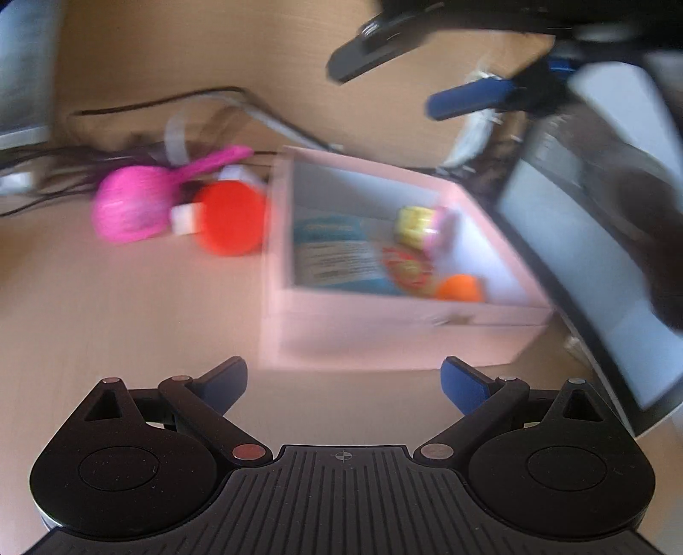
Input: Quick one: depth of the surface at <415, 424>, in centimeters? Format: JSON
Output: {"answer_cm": 17.7}
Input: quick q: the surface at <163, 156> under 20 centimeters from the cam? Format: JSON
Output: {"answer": false}
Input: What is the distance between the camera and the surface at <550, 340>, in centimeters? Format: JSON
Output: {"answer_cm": 27.2}
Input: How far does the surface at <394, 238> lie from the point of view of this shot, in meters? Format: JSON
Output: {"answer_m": 0.330}
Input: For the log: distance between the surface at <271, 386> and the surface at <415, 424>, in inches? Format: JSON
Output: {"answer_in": 3.5}
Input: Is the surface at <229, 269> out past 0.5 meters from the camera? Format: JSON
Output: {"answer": false}
